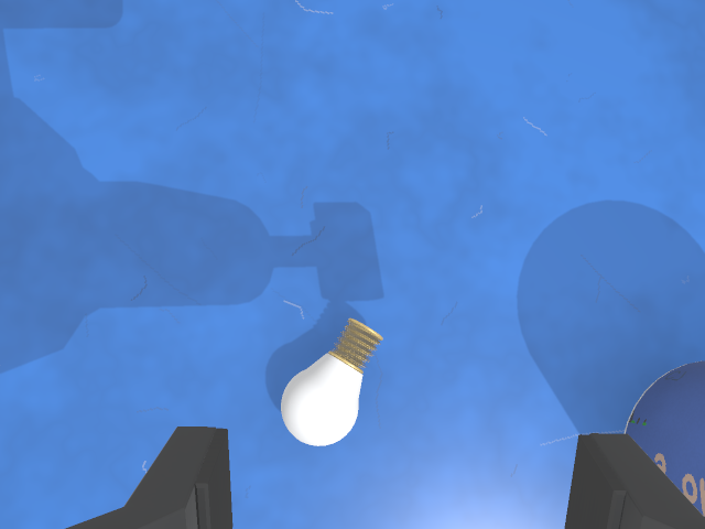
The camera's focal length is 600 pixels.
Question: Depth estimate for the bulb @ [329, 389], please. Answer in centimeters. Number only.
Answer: 18.6

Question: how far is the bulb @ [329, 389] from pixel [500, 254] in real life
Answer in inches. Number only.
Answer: 3.3

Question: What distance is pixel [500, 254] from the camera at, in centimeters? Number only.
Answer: 22.2

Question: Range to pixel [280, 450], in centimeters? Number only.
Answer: 20.5

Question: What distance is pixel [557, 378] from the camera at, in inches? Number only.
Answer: 8.6

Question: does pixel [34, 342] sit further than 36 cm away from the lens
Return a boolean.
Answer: false

